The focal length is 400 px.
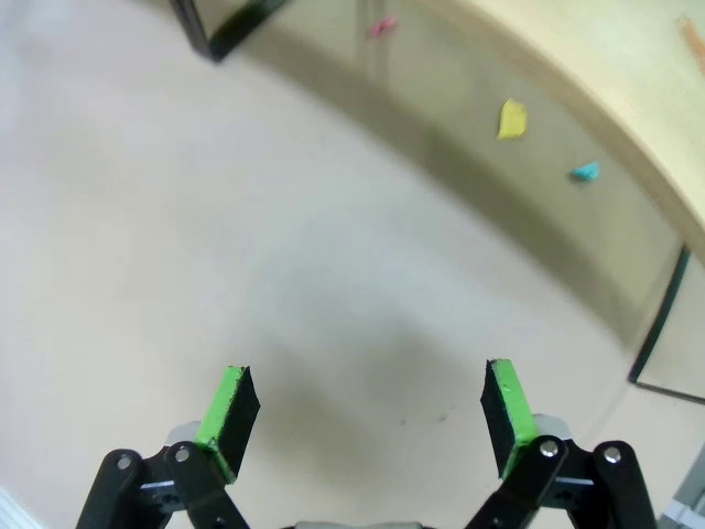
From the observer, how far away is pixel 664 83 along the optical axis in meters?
0.098

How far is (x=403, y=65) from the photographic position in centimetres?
26.0

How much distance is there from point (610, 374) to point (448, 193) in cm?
19.2

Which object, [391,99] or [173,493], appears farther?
[391,99]

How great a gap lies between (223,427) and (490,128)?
25.6 centimetres

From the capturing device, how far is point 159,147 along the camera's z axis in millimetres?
240

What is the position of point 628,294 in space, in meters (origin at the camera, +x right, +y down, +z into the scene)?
(0.221, 0.018, 0.266)

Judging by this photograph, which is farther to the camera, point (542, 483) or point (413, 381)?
point (413, 381)

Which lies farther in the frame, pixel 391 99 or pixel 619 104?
pixel 391 99

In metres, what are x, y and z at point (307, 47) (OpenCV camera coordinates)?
(-0.033, -0.161, 0.254)

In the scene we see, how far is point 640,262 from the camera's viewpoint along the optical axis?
26.9cm

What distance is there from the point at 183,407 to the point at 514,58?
25.7cm

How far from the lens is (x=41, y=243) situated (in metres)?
0.228

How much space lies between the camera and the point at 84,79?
0.777 ft

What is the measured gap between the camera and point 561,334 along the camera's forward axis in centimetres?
25.8

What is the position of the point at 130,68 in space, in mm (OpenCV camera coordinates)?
(-169, -154, 241)

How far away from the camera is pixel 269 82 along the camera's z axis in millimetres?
250

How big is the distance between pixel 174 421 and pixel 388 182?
21.2 cm

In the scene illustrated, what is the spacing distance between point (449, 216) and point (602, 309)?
0.142 meters

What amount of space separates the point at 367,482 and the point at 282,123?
0.245 meters

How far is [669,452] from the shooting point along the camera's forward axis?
0.863ft
